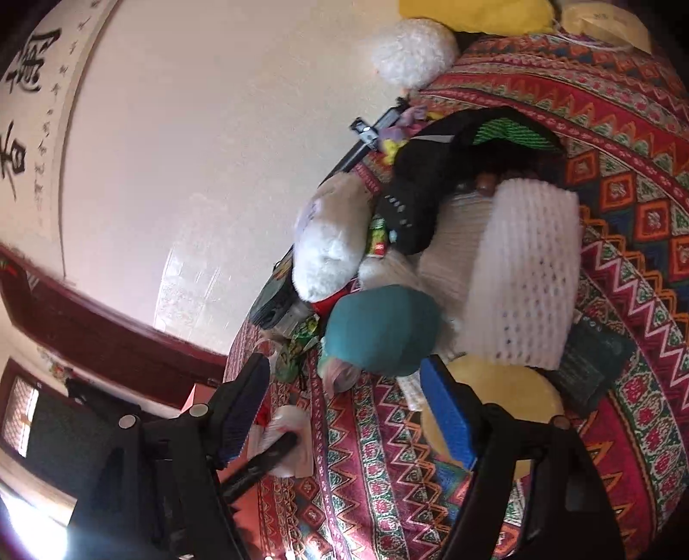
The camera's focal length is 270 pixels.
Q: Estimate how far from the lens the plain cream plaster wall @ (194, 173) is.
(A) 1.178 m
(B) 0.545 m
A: B
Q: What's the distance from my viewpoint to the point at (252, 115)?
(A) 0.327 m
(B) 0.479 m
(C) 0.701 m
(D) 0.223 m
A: B
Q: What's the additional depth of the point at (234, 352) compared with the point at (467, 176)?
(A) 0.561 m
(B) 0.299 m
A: A
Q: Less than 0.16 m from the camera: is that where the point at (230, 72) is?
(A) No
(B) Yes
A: A
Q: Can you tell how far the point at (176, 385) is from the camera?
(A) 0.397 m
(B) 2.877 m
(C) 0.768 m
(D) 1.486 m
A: D
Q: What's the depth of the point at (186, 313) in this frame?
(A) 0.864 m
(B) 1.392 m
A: A
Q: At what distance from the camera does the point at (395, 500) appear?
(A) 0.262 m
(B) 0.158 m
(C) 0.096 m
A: B
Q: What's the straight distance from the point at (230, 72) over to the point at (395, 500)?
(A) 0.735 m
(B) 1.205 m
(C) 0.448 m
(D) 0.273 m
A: A
